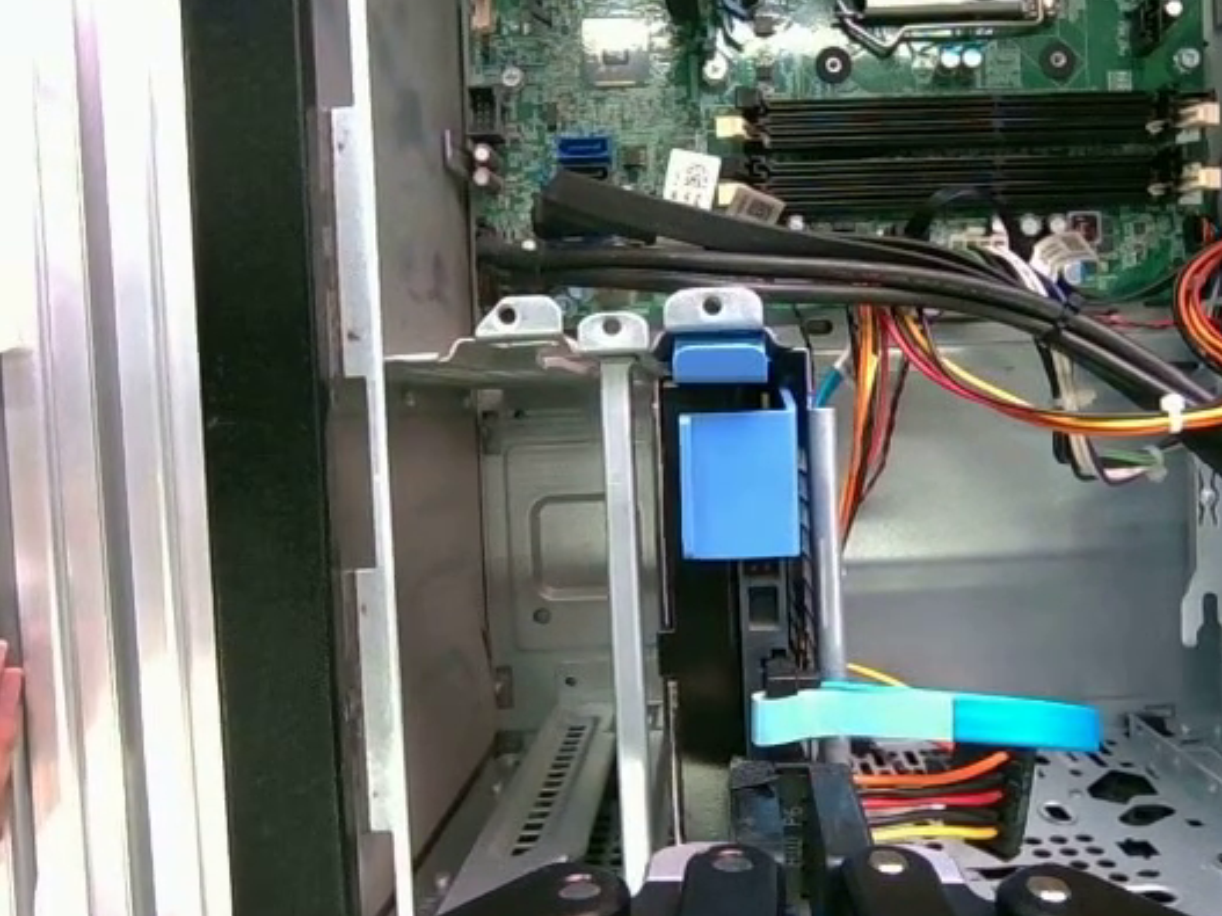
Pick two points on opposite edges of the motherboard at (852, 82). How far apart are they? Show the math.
True size ≈ 24.6 cm
Edge pixels: (469, 82), (1204, 82)
Size in the image = 1204 - 469 = 735 px
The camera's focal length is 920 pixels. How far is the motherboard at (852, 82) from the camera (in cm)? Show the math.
Distance from the camera = focal length · true size / size in the image = 920 · 24.6 / 735 = 30.8 cm
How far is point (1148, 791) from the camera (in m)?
0.274
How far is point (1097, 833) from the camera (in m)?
0.249
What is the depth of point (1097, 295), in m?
0.307
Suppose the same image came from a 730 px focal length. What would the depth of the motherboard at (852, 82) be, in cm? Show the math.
Distance from the camera = focal length · true size / size in the image = 730 · 24.6 / 735 = 24.4 cm
